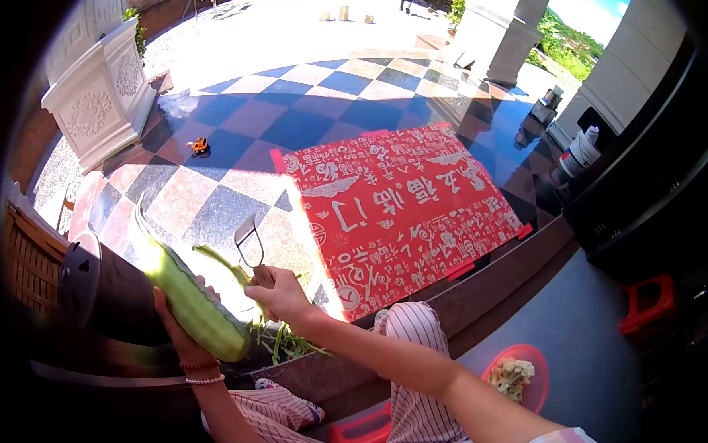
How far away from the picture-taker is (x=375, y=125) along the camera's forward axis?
4.305ft

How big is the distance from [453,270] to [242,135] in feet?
3.997

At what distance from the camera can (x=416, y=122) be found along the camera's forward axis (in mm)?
1396

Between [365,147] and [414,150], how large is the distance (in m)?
0.264

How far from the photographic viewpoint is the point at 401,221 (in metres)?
0.984

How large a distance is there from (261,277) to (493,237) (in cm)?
104.6

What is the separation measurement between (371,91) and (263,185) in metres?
1.006

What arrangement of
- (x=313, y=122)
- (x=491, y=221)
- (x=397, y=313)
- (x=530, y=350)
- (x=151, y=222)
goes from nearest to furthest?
(x=397, y=313)
(x=530, y=350)
(x=151, y=222)
(x=491, y=221)
(x=313, y=122)

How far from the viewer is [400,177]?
1128 mm

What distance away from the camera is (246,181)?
1.005 m

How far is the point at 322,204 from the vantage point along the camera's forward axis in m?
0.990

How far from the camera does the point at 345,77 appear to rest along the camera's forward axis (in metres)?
1.613

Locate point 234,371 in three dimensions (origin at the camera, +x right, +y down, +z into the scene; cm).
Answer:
(-38.8, 46.1, 59.5)

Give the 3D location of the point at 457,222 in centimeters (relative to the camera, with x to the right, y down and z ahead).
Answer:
(46.0, 0.3, 102.9)

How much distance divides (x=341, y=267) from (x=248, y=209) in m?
0.450

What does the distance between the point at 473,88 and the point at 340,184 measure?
2035 millimetres

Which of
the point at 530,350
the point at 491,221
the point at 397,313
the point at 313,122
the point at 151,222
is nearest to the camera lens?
the point at 397,313

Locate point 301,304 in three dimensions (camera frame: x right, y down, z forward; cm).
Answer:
(-6.7, 10.4, 29.2)

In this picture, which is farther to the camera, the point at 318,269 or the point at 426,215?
the point at 426,215

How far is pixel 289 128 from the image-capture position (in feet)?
3.945

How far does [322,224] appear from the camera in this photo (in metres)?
0.938

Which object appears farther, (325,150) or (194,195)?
(325,150)

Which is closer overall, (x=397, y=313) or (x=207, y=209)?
(x=397, y=313)
